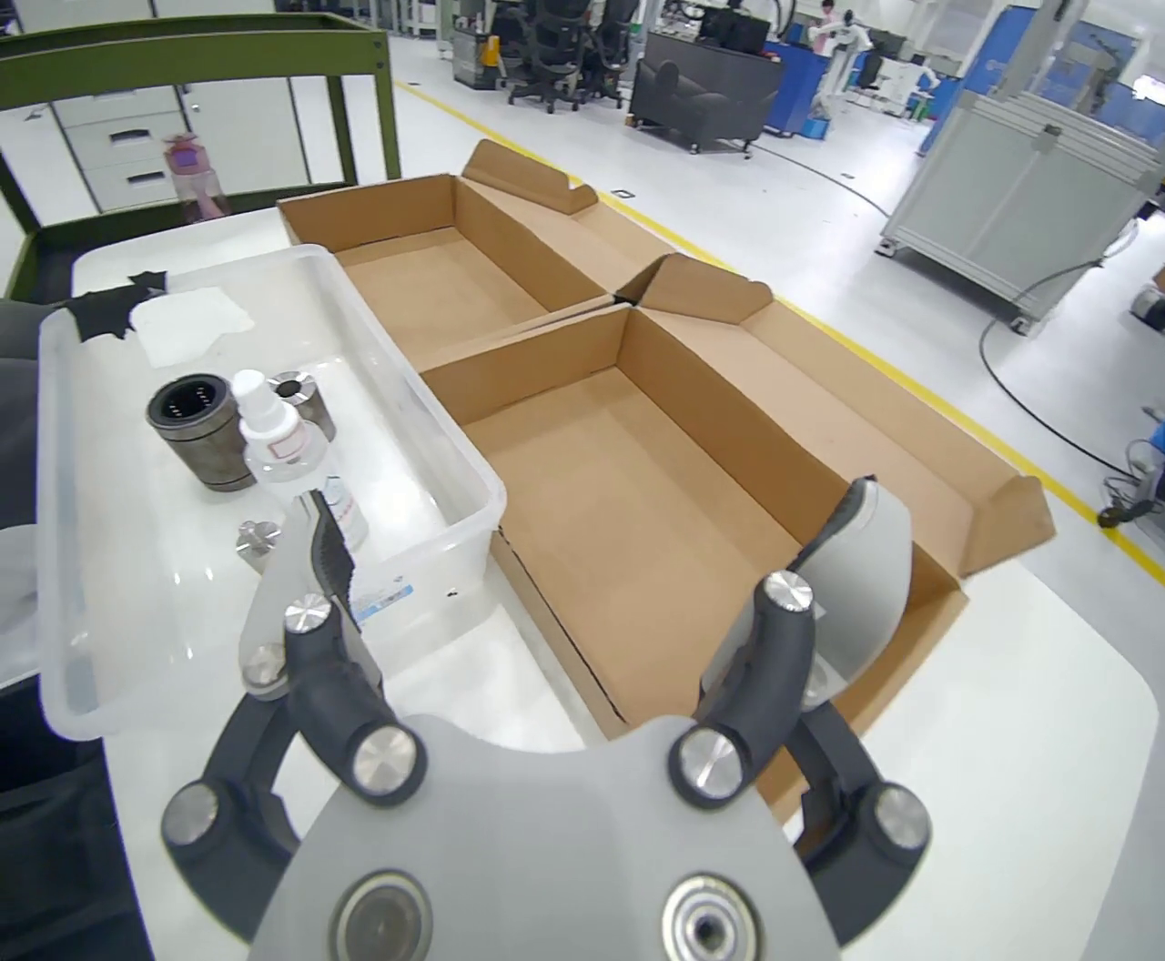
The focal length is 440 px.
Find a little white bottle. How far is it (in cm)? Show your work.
Position in the image: (288, 459)
Endpoints: (269, 490), (322, 434)
Size in pixels = √((322 - 269)² + (490 - 434)²) = 77 px
Real size ≈ 4.0 cm
Distance = focal length · real size / size in pixels = 440 · 4.0 / 77 = 22.9 cm
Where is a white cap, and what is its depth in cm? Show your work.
Position in the image: (268, 421)
Endpoints: (240, 425), (275, 394)
Size in pixels = √((275 - 240)² + (425 - 394)²) = 47 px
Real size ≈ 2.3 cm
Distance = focal length · real size / size in pixels = 440 · 2.3 / 47 = 21.5 cm
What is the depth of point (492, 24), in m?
3.666
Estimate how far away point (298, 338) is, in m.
0.386
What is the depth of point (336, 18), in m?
0.741
